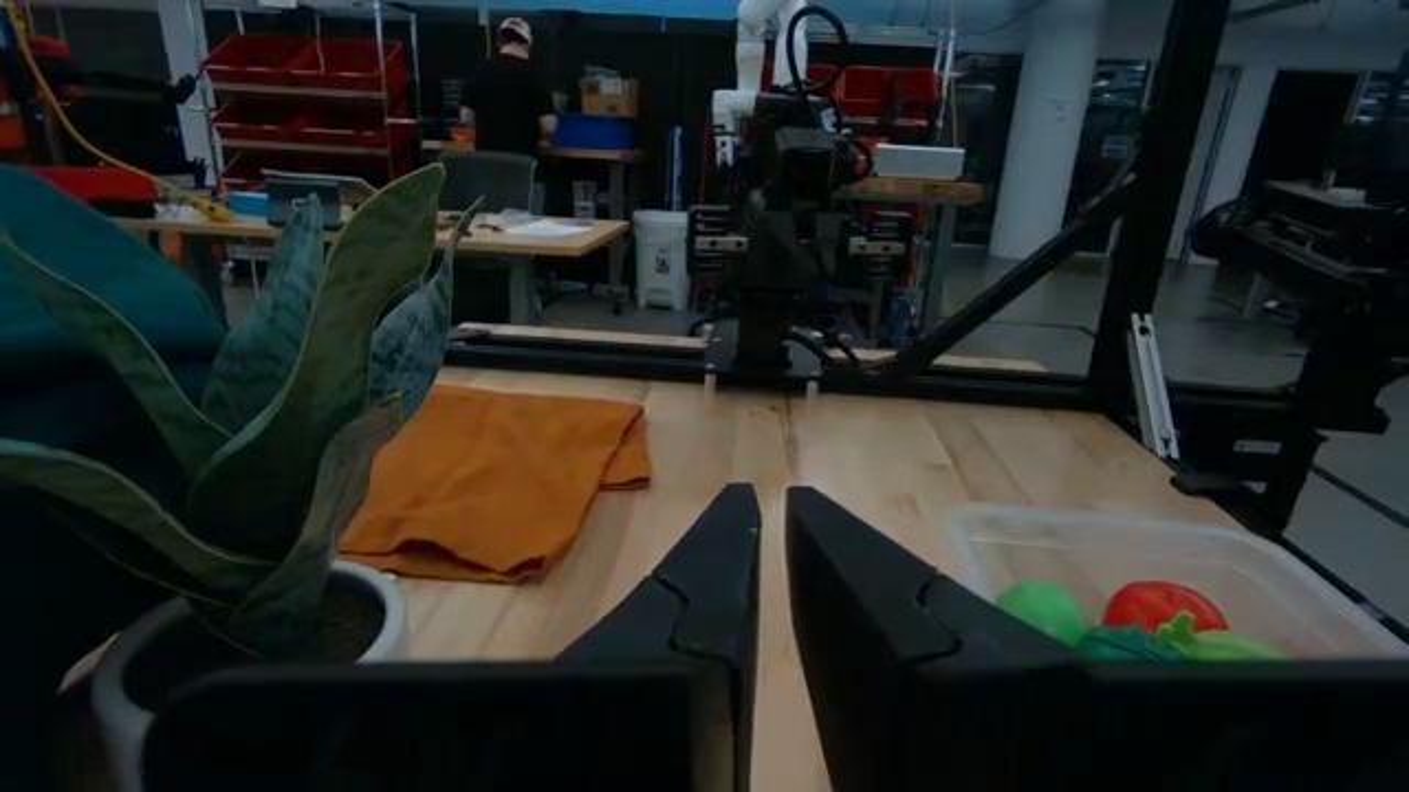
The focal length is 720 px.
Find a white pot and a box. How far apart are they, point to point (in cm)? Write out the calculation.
White pot: at (124, 718), depth ≈ 21.2 cm
Box: at (608, 91), depth ≈ 425.9 cm
Offset in the image plane ≈ 201.8 cm
Depth offset = 425.9 - 21.2 = 404.7 cm
Straight-line distance = √(offset in the image plane² + depth offset²) = √(201.8² + 404.7²) = 452.2 cm
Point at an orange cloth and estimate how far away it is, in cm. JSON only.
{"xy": [492, 471], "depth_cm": 52.2}
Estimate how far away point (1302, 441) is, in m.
0.73
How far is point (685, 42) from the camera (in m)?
4.26
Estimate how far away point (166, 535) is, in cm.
18.5
